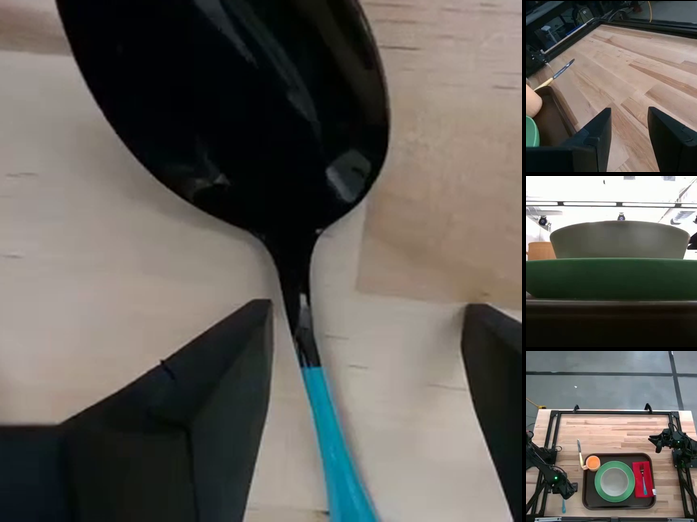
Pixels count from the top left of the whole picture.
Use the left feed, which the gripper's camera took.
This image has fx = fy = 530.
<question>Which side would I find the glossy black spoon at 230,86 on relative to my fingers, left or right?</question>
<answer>Left</answer>
